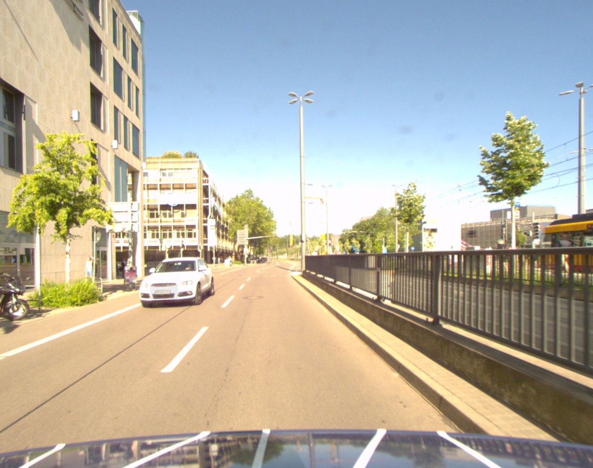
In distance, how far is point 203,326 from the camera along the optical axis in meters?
8.14

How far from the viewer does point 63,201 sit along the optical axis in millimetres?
11931

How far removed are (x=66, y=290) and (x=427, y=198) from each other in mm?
20984

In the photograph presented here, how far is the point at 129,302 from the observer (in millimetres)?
13240

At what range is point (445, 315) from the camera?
4.35m

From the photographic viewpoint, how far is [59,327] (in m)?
8.53

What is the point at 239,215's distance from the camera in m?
73.7

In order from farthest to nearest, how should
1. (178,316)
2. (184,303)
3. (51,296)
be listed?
(51,296)
(184,303)
(178,316)

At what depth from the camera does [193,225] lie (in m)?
66.5

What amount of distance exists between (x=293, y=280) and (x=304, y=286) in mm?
6289

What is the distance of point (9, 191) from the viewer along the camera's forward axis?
13.6 metres

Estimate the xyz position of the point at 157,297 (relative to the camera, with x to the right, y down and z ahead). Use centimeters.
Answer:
(-437, 199, 1019)

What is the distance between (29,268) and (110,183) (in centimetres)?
965

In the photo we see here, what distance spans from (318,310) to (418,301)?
5.12 m

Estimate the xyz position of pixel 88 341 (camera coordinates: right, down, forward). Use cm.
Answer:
(-453, 232, 688)

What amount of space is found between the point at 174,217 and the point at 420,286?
65.6 m

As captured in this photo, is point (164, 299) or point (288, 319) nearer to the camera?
point (288, 319)

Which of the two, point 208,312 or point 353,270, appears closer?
point 353,270

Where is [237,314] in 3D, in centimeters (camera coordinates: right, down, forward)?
(-175, 234, 958)

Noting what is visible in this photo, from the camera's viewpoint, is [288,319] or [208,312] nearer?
[288,319]

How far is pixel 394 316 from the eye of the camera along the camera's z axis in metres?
6.36

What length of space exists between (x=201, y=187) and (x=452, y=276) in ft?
220

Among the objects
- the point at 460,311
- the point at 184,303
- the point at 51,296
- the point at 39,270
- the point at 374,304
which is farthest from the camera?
the point at 39,270
